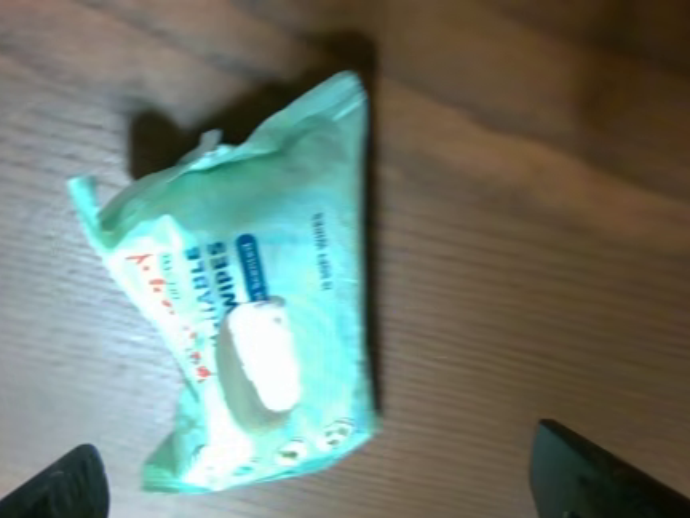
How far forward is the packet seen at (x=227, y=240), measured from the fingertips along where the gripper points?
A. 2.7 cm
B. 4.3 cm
B
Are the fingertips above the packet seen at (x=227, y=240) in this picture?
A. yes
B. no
B
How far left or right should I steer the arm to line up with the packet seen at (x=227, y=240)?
left: 1.8 cm
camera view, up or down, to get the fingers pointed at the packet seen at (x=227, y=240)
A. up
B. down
A
